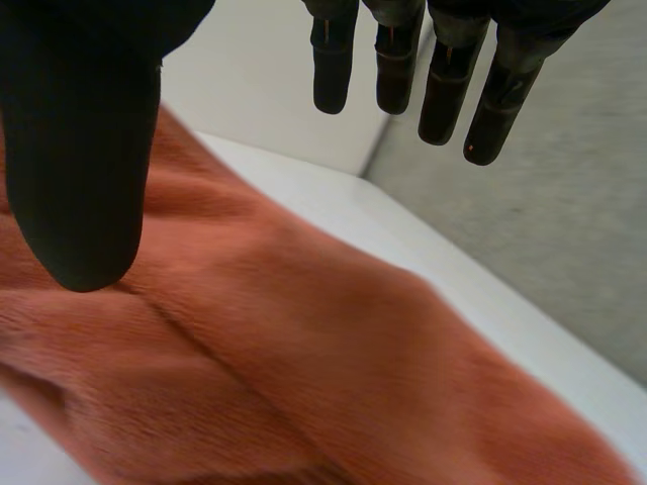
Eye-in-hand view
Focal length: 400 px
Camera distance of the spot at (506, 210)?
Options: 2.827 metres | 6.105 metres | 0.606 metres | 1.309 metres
0.606 metres
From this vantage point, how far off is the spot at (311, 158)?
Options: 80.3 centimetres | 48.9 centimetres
80.3 centimetres
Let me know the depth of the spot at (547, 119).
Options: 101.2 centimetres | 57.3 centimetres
57.3 centimetres
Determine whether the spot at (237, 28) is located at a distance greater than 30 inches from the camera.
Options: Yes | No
No
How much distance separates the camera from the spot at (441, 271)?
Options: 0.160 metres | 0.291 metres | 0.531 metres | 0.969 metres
0.531 metres
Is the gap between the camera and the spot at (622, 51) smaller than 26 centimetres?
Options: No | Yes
No
